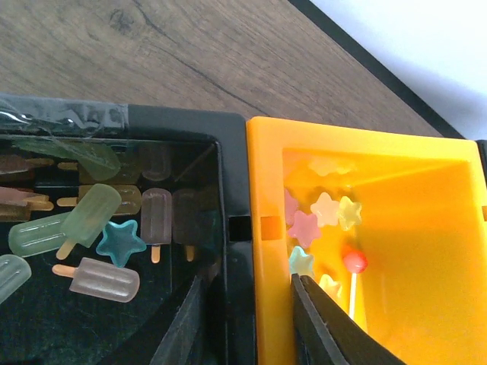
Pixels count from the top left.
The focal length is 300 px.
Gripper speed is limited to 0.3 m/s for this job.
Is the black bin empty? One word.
No
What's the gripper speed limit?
0.3 m/s
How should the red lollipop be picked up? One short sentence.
Grip it gently by its thin stick.
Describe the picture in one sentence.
A dark gripper reaches over a black bin holding popsicle-shaped pieces and a blue star, beside an orange bin with pastel stars and a red lollipop, on a wooden surface.
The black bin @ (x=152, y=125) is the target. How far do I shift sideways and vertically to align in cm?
2.6 cm to the left; 5.2 cm up.
